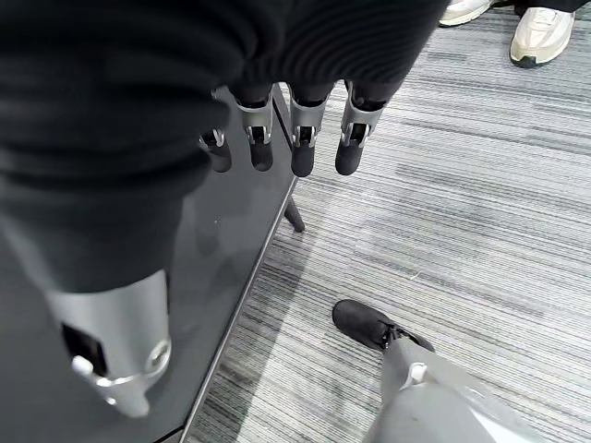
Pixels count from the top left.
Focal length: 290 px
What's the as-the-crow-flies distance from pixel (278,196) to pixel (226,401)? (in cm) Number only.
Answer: 42.6
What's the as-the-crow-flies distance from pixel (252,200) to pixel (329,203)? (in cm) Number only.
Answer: 33.8
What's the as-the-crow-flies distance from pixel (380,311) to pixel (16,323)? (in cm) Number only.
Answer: 51.3
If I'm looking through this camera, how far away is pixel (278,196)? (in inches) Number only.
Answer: 15.0
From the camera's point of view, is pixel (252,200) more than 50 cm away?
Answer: No.
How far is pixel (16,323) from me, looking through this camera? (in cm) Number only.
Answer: 14.3
